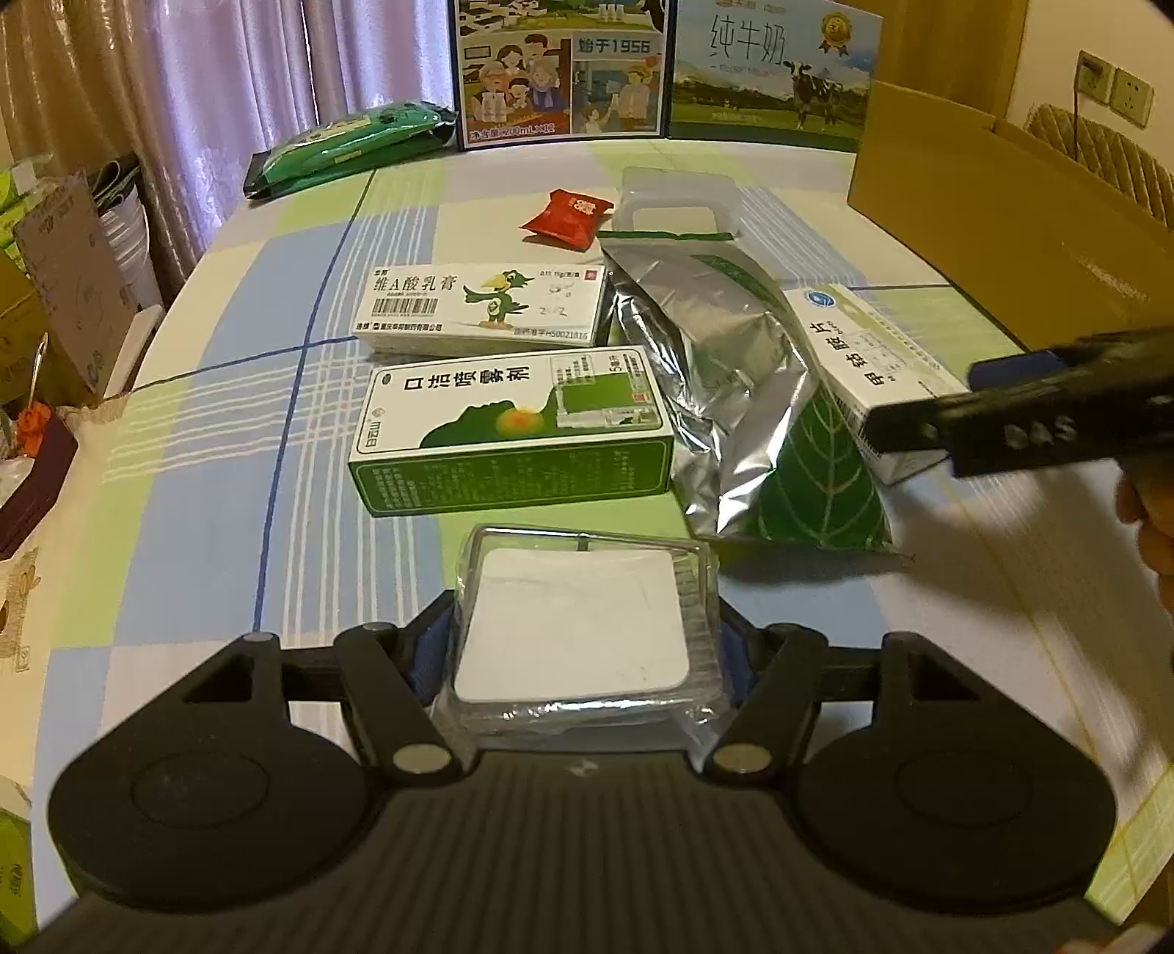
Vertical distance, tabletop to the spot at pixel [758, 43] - 5 inches
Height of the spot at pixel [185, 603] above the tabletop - 0 inches
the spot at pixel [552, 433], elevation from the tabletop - 1 inch
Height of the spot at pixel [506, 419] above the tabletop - 1 inch
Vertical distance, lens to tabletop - 6 inches
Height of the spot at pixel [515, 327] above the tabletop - 1 inch
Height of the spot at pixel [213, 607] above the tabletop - 0 inches
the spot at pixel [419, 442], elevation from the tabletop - 1 inch
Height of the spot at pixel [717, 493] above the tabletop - 1 inch
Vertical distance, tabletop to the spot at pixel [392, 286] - 1 inch
